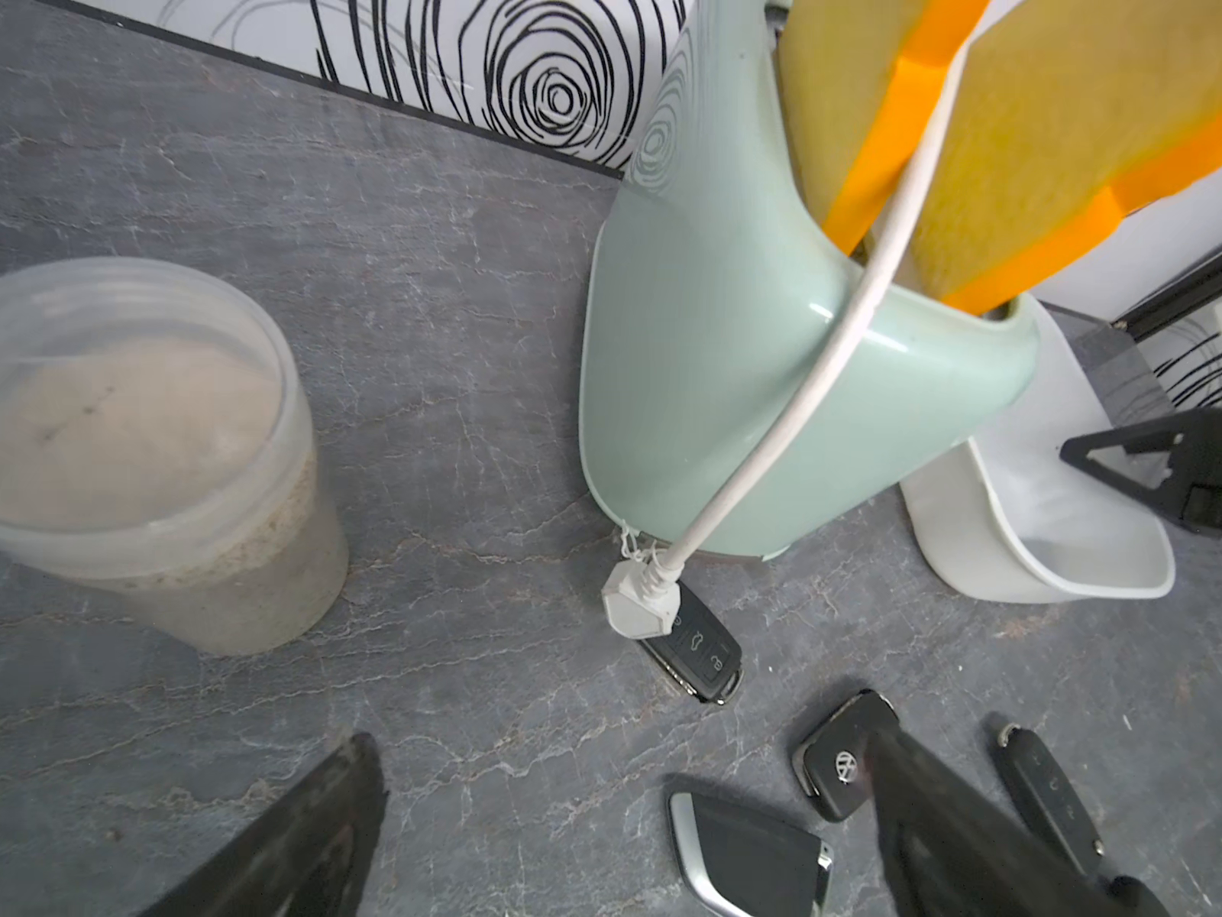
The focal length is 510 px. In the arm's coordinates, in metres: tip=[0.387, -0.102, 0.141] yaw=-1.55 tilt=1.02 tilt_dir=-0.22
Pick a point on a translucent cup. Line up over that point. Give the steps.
Translucent cup: pixel (111, 445)
Where the gripper would land: (497, 761)
Offset right in the picture ≈ -0.103 m
Offset up in the picture ≈ 0.050 m
Picture right, in the arm's axes = (cos(yaw), sin(yaw)) = (cos(-1.55), sin(-1.55)) = (0.021, -1.000)
Picture up, in the arm's axes = (-sin(yaw), cos(yaw)) = (1.000, 0.021)
Move = offset right * picture right + offset up * picture up = -0.103 * (0.021, -1.000) + 0.050 * (1.000, 0.021) = (0.048, 0.104) m
Goal = tip + move = (0.387, -0.102) + (0.048, 0.104) = (0.435, 0.002) m
Distance to move = sqrt(0.048^2 + 0.104^2) = 0.115 m
Already lined up (within 0.02 m)? 0.115 >= 0.02, so no
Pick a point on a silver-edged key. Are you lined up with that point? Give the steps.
Silver-edged key: pixel (745, 857)
Where the gripper would land: (497, 761)
Offset right in the picture ≈ 0.104 m
Offset up in the picture ≈ -0.033 m
Picture right, in the arm's axes = (cos(yaw), sin(yaw)) = (cos(-1.55), sin(-1.55)) = (0.021, -1.000)
Picture up, in the arm's axes = (-sin(yaw), cos(yaw)) = (1.000, 0.021)
Move = offset right * picture right + offset up * picture up = 0.104 * (0.021, -1.000) + (-0.033) * (1.000, 0.021) = (-0.031, -0.105) m
Goal = tip + move = (0.387, -0.102) + (-0.031, -0.105) = (0.356, -0.207) m
Distance to move = sqrt((-0.031)^2 + (-0.105)^2) = 0.109 m
Lined up (within 0.02 m)? 0.109 >= 0.02, so no
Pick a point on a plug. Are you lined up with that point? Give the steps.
Plug: pixel (635, 609)
Where the gripper would land: (497, 761)
Offset right in the picture ≈ 0.042 m
Offset up in the picture ≈ 0.051 m
Picture right, in the arm's axes = (cos(yaw), sin(yaw)) = (cos(-1.55), sin(-1.55)) = (0.021, -1.000)
Picture up, in the arm's axes = (-sin(yaw), cos(yaw)) = (1.000, 0.021)
Move = offset right * picture right + offset up * picture up = 0.042 * (0.021, -1.000) + 0.051 * (1.000, 0.021) = (0.052, -0.041) m
Goal = tip + move = (0.387, -0.102) + (0.052, -0.041) = (0.439, -0.143) m
Distance to move = sqrt(0.052^2 + (-0.041)^2) = 0.066 m
Lined up (within 0.02 m)? 0.066 >= 0.02, so no
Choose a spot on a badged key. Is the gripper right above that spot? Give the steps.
Badged key: pixel (841, 766)
Where the gripper would land: (497, 761)
Offset right in the picture ≈ 0.158 m
Offset up in the picture ≈ -0.002 m
Picture right, in the arm's axes = (cos(yaw), sin(yaw)) = (cos(-1.55), sin(-1.55)) = (0.021, -1.000)
Picture up, in the arm's axes = (-sin(yaw), cos(yaw)) = (1.000, 0.021)
Move = offset right * picture right + offset up * picture up = 0.158 * (0.021, -1.000) + (-0.002) * (1.000, 0.021) = (0.001, -0.158) m
Goal = tip + move = (0.387, -0.102) + (0.001, -0.158) = (0.388, -0.260) m
Distance to move = sqrt(0.001^2 + (-0.158)^2) = 0.158 m
Lined up (within 0.02 m)? 0.158 >= 0.02, so no
